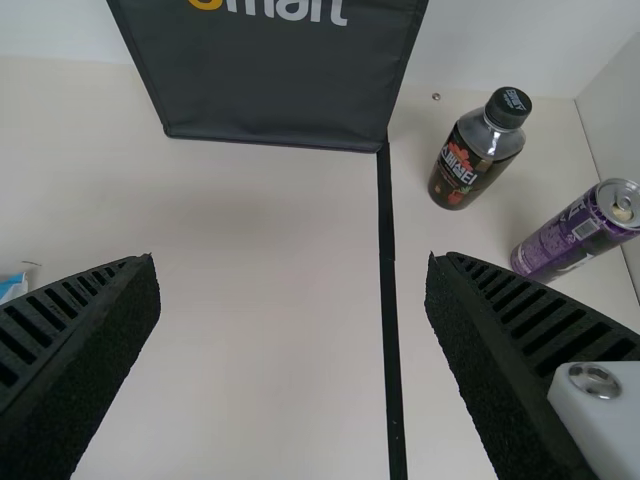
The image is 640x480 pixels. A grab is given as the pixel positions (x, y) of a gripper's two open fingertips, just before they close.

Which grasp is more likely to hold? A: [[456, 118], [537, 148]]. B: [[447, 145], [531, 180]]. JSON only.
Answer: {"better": "A", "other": "misses"}

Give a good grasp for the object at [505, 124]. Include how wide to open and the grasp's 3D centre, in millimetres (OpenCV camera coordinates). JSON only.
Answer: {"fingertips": [[463, 97], [527, 152]], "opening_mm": 89, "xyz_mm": [179, -119, 402]}

